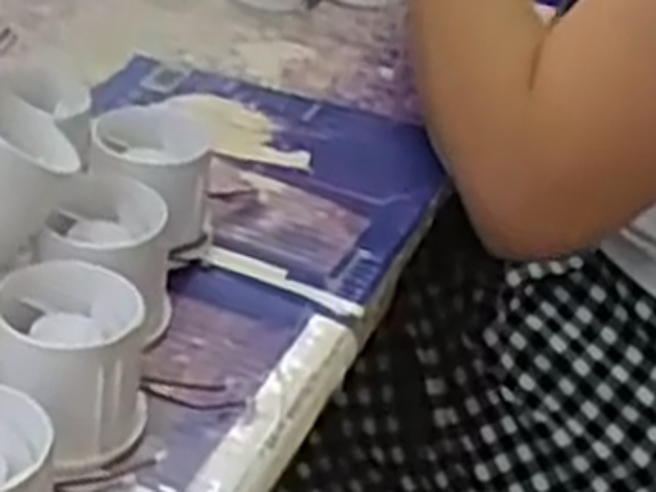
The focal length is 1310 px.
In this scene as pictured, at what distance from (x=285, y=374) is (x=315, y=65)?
279 millimetres

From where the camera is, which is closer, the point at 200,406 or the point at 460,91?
the point at 200,406

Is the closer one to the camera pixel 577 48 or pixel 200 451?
pixel 200 451

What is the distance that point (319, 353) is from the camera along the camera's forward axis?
515mm

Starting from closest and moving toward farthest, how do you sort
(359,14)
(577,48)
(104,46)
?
1. (577,48)
2. (104,46)
3. (359,14)

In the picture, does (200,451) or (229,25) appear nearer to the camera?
(200,451)

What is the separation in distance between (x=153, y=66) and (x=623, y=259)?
290mm

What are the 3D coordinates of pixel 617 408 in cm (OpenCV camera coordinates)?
(16.5, 9.2, 76.4)

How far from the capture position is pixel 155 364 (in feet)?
1.631

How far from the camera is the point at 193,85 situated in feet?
2.271

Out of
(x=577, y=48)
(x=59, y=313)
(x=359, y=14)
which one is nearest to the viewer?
(x=59, y=313)

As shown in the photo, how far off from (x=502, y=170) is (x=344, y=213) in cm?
7.5

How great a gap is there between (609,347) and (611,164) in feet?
0.658

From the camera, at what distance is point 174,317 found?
0.519m

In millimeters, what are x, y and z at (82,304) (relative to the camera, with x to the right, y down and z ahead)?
(-86, 20, 454)

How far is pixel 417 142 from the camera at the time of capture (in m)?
0.685

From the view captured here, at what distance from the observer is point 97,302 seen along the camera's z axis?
45.3 cm

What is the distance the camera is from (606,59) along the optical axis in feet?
1.869

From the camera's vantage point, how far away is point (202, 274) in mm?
546

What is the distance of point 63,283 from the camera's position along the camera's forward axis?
452 mm

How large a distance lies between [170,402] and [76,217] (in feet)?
0.283

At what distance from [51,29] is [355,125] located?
18.6 cm

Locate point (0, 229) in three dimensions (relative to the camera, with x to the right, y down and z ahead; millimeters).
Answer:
(-113, -6, 448)
